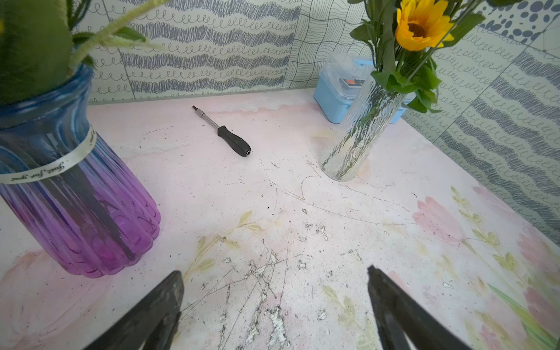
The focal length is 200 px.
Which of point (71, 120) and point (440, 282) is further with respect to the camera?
point (440, 282)

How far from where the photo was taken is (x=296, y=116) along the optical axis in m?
0.54

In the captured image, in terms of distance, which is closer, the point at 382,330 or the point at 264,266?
the point at 382,330

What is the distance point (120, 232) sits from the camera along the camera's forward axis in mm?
209

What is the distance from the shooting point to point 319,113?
0.57 m

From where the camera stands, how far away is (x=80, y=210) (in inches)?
6.56

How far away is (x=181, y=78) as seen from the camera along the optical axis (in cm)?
48.3

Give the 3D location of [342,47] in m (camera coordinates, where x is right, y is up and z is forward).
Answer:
(0.221, 0.381, 0.650)

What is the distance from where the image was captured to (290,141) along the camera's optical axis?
46.6cm

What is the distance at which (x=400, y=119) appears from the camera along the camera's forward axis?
2.155 feet

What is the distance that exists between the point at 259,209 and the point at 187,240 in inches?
4.64

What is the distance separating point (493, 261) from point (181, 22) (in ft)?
2.50

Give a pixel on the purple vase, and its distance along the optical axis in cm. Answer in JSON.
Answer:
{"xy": [75, 197], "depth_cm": 15.9}

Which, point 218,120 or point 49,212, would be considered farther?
point 218,120

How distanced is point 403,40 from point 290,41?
1.294ft

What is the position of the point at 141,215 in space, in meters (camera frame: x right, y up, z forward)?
(-0.160, -0.050, 0.233)

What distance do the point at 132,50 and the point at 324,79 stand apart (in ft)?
1.50

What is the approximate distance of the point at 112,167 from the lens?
0.606ft
